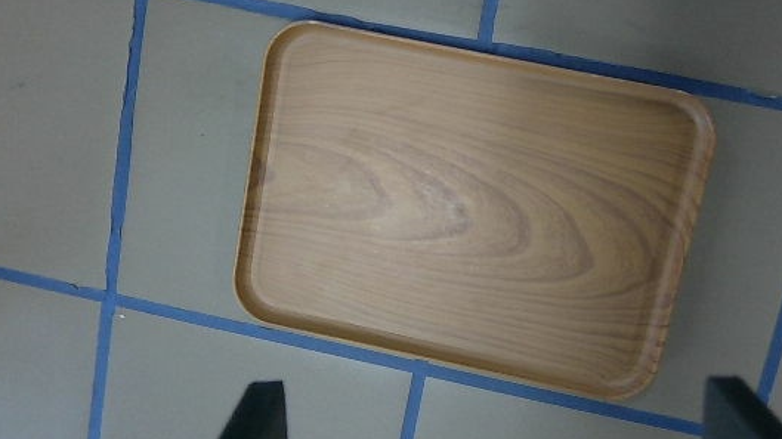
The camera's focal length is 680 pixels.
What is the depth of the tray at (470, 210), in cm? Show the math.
Real span ~ 30.7 cm
Opposite edges: (252, 164), (683, 254)
Span in the image = sqrt((683 - 252)**2 + (254 - 164)**2) = 440 px
Distance = focal length * real span / span in the image = 680 * 30.7 / 440 = 47.4 cm
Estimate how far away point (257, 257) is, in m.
0.500
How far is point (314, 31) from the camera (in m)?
0.470
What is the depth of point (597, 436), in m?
0.500
